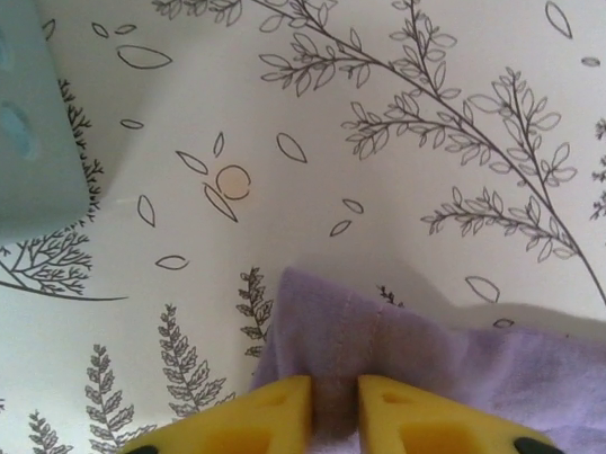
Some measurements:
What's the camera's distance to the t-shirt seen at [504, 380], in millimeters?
88

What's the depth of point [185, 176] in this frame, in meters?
0.095

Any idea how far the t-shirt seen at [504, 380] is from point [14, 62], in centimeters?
10.9

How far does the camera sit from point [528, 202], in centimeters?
9.2

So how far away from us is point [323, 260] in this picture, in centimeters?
9.5

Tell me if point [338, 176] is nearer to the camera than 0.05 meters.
no

